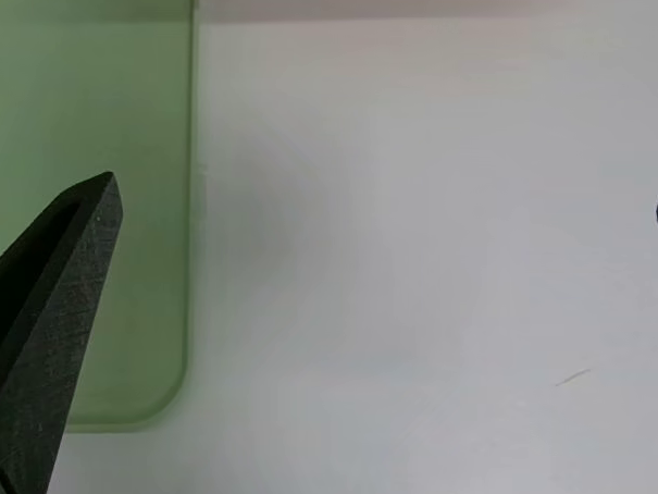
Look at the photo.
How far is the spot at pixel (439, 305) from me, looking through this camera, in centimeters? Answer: 38 cm
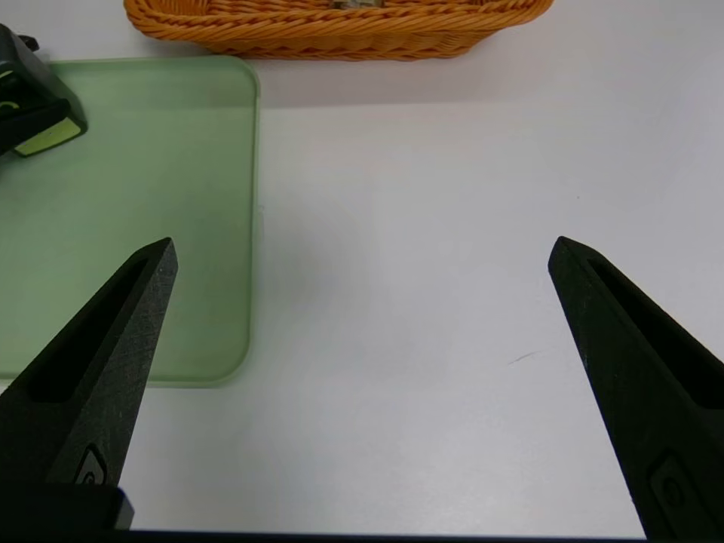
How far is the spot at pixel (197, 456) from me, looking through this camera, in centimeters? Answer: 35 cm
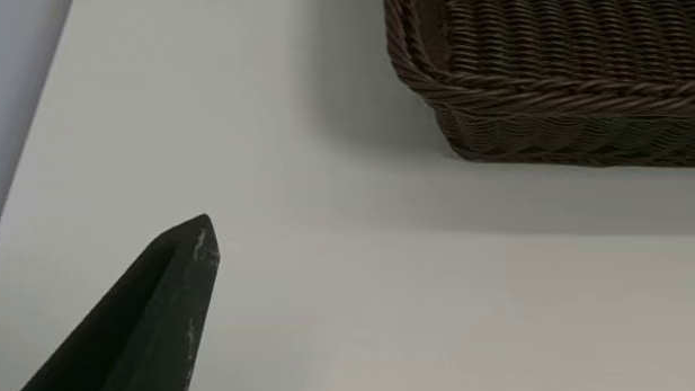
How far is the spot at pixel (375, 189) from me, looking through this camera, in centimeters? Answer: 43 cm
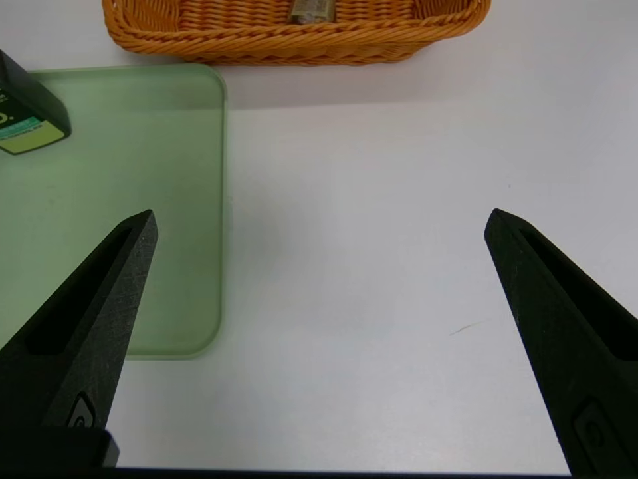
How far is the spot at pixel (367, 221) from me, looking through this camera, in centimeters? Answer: 39 cm
